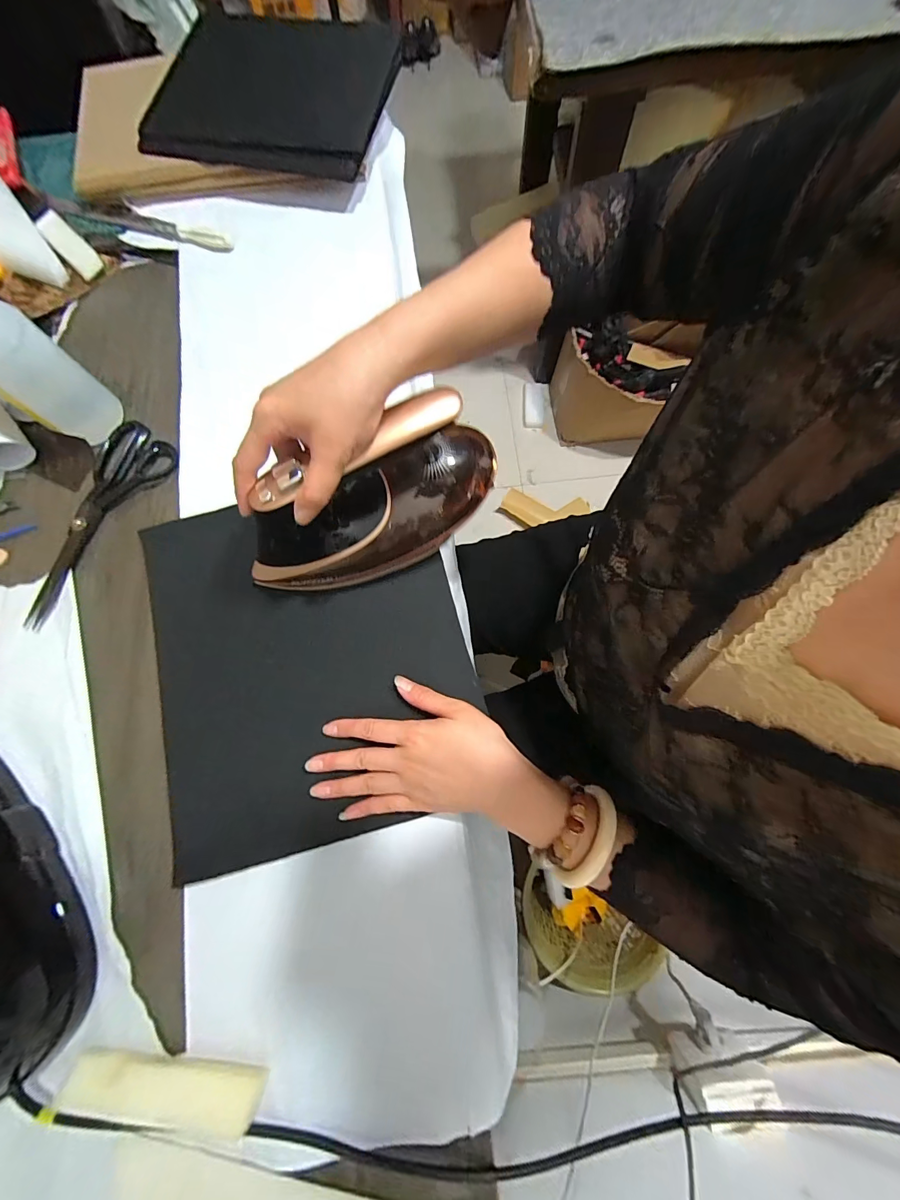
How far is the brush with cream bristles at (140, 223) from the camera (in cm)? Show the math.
Edge pixels: (46, 203), (232, 243)
Real size across the line of sight: about 25.8 cm
Size in the image = sqrt((232 - 46)^2 + (243 - 203)^2) = 190 px
Focal length: about 410 px
Depth = focal length * real size / size in the image = 410 * 25.8 / 190 = 55.7 cm
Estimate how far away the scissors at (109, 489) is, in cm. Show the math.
Edge pixels: (174, 447), (25, 621)
Real size across the line of sight: about 25.0 cm
Size in the image = sqrt((174 - 25)^2 + (621 - 447)^2) = 229 px
Depth = focal length * real size / size in the image = 410 * 25.0 / 229 = 44.8 cm
